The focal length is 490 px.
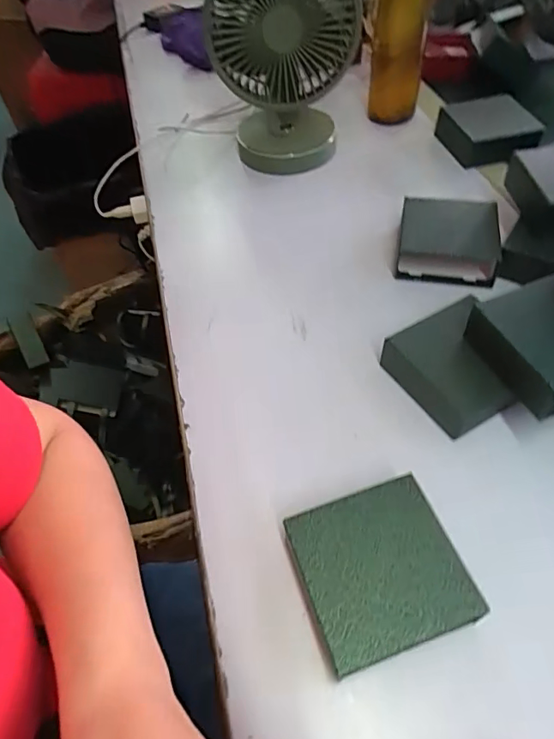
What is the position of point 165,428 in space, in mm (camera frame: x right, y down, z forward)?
(-190, 100, 840)

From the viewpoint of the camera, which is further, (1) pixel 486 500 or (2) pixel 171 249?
(2) pixel 171 249

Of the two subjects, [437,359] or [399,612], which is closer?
[399,612]

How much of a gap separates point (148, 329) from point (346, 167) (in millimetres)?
506

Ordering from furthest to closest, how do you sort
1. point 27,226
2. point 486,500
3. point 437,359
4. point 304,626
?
point 27,226 > point 437,359 > point 486,500 > point 304,626

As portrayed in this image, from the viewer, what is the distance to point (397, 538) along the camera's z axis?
302 millimetres

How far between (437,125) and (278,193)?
241 millimetres

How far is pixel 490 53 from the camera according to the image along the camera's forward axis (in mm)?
677

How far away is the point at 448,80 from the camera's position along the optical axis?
2.379ft

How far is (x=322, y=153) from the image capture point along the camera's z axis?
1.943 ft

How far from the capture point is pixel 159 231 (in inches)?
24.82

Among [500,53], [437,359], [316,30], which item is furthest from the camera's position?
[500,53]

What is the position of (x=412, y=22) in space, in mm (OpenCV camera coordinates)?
(198, -506, 716)

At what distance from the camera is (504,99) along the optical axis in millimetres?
602

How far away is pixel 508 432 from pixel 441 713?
0.640 ft

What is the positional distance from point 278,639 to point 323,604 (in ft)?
0.163

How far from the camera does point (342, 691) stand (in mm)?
283

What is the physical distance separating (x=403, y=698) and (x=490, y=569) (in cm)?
10.5

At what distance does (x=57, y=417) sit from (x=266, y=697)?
22.6 centimetres

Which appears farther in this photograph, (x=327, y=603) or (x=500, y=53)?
(x=500, y=53)

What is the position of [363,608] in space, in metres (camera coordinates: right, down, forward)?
(0.049, 0.135, 0.277)

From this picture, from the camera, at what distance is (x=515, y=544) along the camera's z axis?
1.121ft

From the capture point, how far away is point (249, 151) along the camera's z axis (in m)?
0.583
